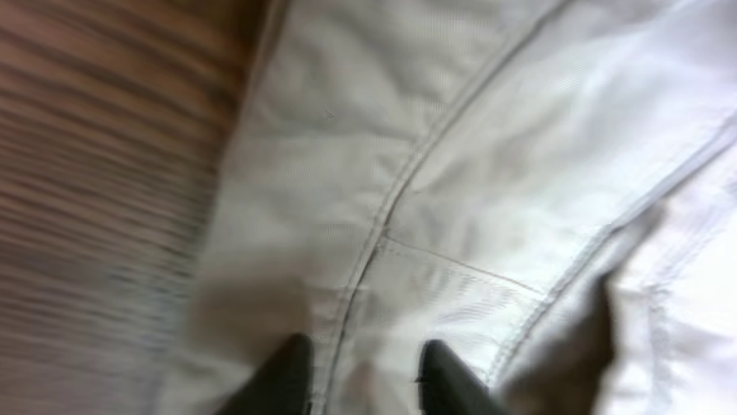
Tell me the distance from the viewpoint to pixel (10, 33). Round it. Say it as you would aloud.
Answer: four inches
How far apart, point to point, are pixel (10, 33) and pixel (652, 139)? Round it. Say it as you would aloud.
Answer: seven inches
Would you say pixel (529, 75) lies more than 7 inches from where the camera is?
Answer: no
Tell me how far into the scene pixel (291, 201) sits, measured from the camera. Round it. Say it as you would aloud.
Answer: five inches
